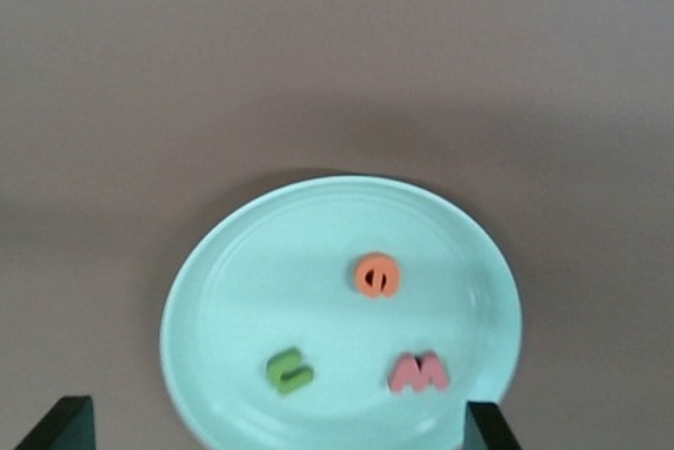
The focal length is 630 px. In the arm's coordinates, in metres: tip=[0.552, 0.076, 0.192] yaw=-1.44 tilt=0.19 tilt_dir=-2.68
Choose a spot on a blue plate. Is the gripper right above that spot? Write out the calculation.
Blue plate: at (262, 289)
Where the gripper would land: (281, 203)
Error right in the picture ≈ -0.011 m
Error up in the picture ≈ -0.054 m
Picture right, in the arm's axes = (cos(yaw), sin(yaw)) = (cos(-1.44), sin(-1.44)) = (0.130, -0.991)
Picture up, in the arm's axes = (-sin(yaw), cos(yaw)) = (0.991, 0.130)
Move = error right * picture right + error up * picture up = -0.011 * (0.130, -0.991) + (-0.054) * (0.991, 0.130) = (-0.055, 0.004) m
Goal = tip + move = (0.552, 0.076) + (-0.055, 0.004) = (0.497, 0.080) m
Length of the move = sqrt((-0.055)^2 + 0.004^2) = 0.055 m
Lined up (within 0.02 m)? 0.055 >= 0.02, so no
